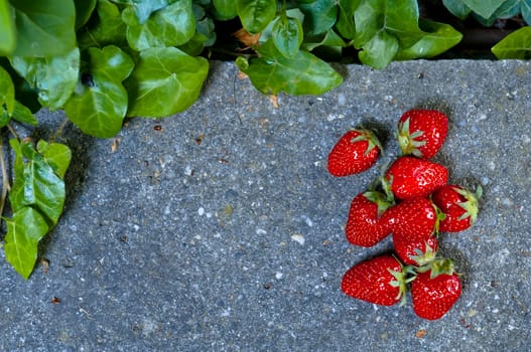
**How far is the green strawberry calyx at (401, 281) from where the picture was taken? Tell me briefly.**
Roughly 560 mm.

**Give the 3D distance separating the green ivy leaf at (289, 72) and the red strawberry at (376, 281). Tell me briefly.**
Close to 119 mm.

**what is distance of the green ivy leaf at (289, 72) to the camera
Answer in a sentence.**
Its depth is about 550 mm.

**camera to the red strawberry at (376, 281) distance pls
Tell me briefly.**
Estimated at 559 mm.

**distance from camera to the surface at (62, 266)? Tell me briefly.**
Looks like 577 mm.

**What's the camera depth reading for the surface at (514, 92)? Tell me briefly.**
Looks like 572 mm.

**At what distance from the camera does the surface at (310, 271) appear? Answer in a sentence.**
That's 576 mm.

